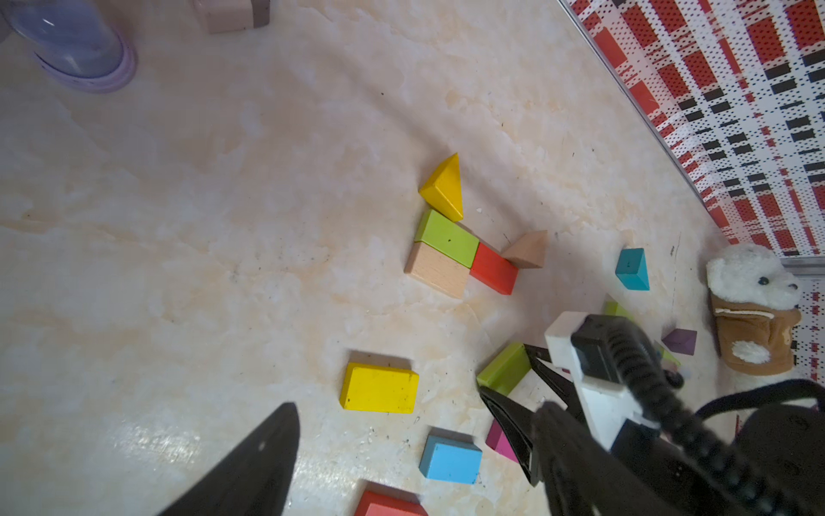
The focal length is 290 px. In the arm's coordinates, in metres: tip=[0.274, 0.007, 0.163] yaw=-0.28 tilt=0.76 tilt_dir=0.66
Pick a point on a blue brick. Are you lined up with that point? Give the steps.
Blue brick: at (451, 461)
Going straight down, the gripper lands at: (323, 345)
Offset right in the image ≈ 0.113 m
Offset up in the image ≈ -0.103 m
Image right, in the arm's axes = (cos(yaw), sin(yaw)) = (cos(-0.28), sin(-0.28)) = (0.961, -0.276)
Image up, in the arm's axes = (-sin(yaw), cos(yaw)) = (0.276, 0.961)
Move = offset right × image right + offset up × image up = 0.113 × (0.961, -0.276) + (-0.103) × (0.276, 0.961) = (0.080, -0.130) m
Target = tip + move = (0.274, 0.007) + (0.080, -0.130) = (0.354, -0.123) m
Distance to move = √(0.080² + (-0.130)²) = 0.153 m
Lined up (within 0.02 m)? 0.153 ≥ 0.02, so no
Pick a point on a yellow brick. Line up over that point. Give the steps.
Yellow brick: at (379, 389)
Going straight down, the gripper lands at: (323, 345)
Offset right in the image ≈ 0.042 m
Offset up in the image ≈ -0.034 m
Image right, in the arm's axes = (cos(yaw), sin(yaw)) = (cos(-0.28), sin(-0.28)) = (0.961, -0.276)
Image up, in the arm's axes = (-sin(yaw), cos(yaw)) = (0.276, 0.961)
Move = offset right × image right + offset up × image up = 0.042 × (0.961, -0.276) + (-0.034) × (0.276, 0.961) = (0.031, -0.044) m
Target = tip + move = (0.274, 0.007) + (0.031, -0.044) = (0.305, -0.037) m
Distance to move = √(0.031² + (-0.044)²) = 0.054 m
Lined up before the move (within 0.02 m)? 0.054 ≥ 0.02, so no
